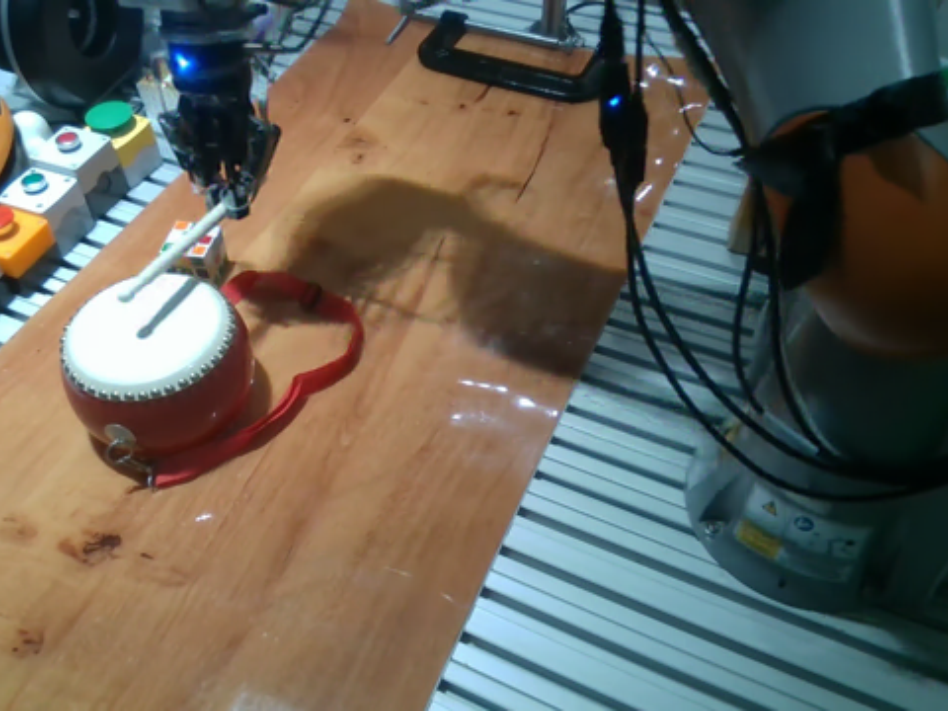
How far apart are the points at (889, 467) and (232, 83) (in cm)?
63.9
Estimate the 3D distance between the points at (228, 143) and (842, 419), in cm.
59.3
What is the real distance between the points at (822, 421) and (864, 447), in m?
0.03
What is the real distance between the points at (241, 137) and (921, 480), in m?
0.66
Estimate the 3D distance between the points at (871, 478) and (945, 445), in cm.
5.5
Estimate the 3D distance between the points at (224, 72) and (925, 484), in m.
0.68
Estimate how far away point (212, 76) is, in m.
0.83
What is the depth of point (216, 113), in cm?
87.1
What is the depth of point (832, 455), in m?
0.66
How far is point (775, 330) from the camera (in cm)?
72.6
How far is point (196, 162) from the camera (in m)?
0.91
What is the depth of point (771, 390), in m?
0.70
